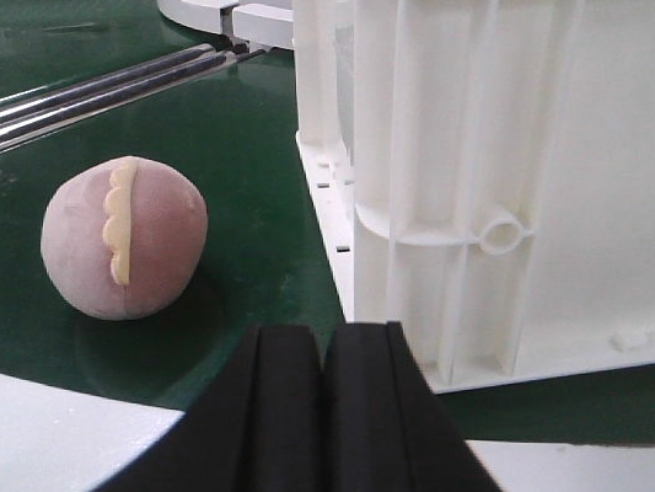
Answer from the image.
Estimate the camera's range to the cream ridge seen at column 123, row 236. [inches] 10.4 inches
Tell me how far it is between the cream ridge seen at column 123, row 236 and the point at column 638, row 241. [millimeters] 211 millimeters
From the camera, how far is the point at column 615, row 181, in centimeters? 22.0 centimeters
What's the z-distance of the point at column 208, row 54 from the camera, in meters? 0.695 meters
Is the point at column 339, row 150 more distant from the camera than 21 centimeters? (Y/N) Y
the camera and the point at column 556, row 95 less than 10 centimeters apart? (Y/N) N
